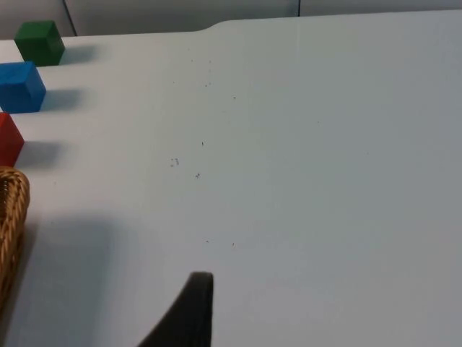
[INFO] the green cube @ (x=38, y=42) - width (centimeters): 7.1
[INFO] camera depth of the blue cube @ (x=20, y=87) (centimeters): 58.8
